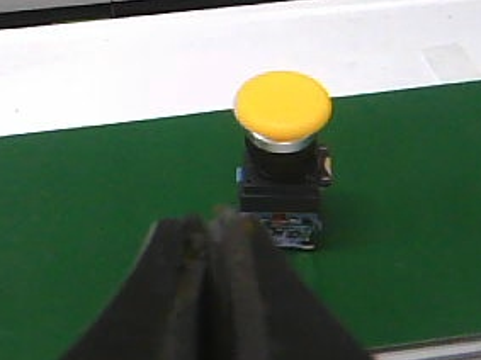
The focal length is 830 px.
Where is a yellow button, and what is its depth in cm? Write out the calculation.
Position in the image: (281, 106)
Endpoints: (235, 106), (330, 106)
Size in the image = 330 − 235 = 95 px
True size ≈ 3.7 cm
Depth = focal length × true size ÷ size in the image = 830 × 3.7 ÷ 95 = 32.3 cm
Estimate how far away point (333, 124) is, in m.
0.43
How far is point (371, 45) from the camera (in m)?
0.59
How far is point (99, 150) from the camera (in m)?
0.42
